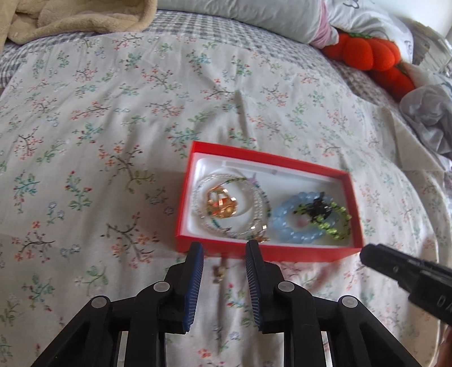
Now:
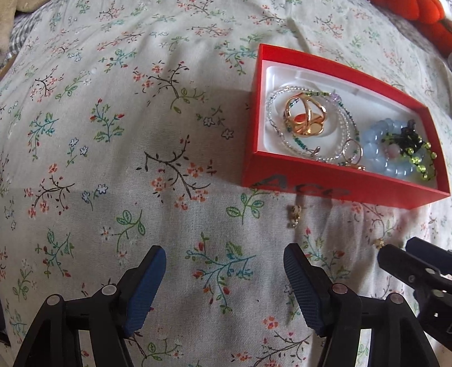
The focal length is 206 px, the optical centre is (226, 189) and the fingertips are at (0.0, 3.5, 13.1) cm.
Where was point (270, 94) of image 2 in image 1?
[198, 182]
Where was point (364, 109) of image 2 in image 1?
[281, 186]
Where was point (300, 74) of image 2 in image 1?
[225, 163]
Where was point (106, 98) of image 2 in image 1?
[78, 171]
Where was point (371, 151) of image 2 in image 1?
[279, 224]
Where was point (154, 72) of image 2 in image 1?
[115, 152]
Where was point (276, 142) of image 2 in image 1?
[199, 222]
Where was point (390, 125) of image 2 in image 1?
[303, 198]
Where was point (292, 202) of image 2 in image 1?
[218, 263]
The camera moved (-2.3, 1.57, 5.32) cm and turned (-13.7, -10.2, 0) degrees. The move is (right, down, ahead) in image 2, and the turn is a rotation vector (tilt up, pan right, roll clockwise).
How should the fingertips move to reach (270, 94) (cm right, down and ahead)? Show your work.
Match in image 1: (198, 182)
Lens distortion: too large to triangulate
Depth: about 12.5 cm
Right of the camera: about 2.9 cm
Down from the camera: about -6.4 cm
From the fingertips = (right, down, depth) - fingertips = (2.9, -6.4, 12.5) - (0.0, 3.5, 13.1) = (2.9, -9.9, -0.6) cm
Between the fingers? no
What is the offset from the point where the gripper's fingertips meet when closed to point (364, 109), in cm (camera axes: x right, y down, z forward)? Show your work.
Match in image 1: (281, 186)
Lens distortion: too large to triangulate
Depth: about 12.9 cm
Right of the camera: about 11.1 cm
Down from the camera: about -6.5 cm
From the fingertips = (right, down, depth) - fingertips = (11.1, -6.5, 12.9) - (0.0, 3.5, 13.1) = (11.1, -10.0, -0.2) cm
Between the fingers? no
